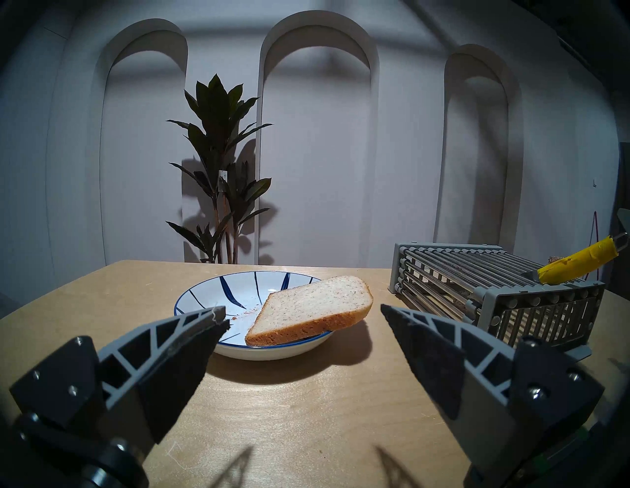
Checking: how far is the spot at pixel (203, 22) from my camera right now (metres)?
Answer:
1.32
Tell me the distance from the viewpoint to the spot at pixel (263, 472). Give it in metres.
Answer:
0.12
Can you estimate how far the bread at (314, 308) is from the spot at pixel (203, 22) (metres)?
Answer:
2.02
